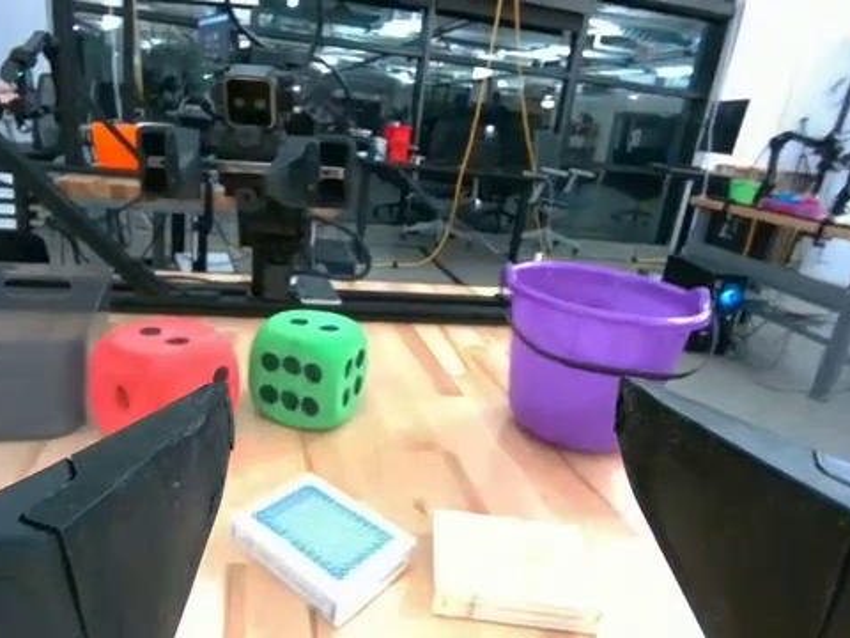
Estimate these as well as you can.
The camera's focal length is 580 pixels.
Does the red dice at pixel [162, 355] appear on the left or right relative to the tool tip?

left

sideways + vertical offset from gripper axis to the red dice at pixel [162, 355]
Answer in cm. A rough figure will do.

Aligning the claw with the red dice at pixel [162, 355] in the gripper's own frame takes 16 cm to the left and 11 cm down.

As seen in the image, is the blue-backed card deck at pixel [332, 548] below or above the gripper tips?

The blue-backed card deck at pixel [332, 548] appears below the gripper tips in the image.

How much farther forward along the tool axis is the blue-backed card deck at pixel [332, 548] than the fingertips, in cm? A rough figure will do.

That'd be 16 cm.

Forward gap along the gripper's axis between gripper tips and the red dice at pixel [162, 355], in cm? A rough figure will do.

26 cm from the fingertips.

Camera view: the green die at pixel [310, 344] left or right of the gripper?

Left, that's it.

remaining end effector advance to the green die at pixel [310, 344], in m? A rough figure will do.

That'd be 0.32 m.

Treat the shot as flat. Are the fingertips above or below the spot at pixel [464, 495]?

The fingertips appear above the spot at pixel [464, 495] in the shot.

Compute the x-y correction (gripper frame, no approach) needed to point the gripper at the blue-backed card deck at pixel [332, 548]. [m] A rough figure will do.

It's 0.04 m to the left and 0.18 m down in the gripper's frame.

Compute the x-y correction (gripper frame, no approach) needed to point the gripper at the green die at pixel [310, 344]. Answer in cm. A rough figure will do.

In the tool frame, pointing the fingers straight at the green die at pixel [310, 344] calls for a shift of 6 cm to the left and 12 cm down.

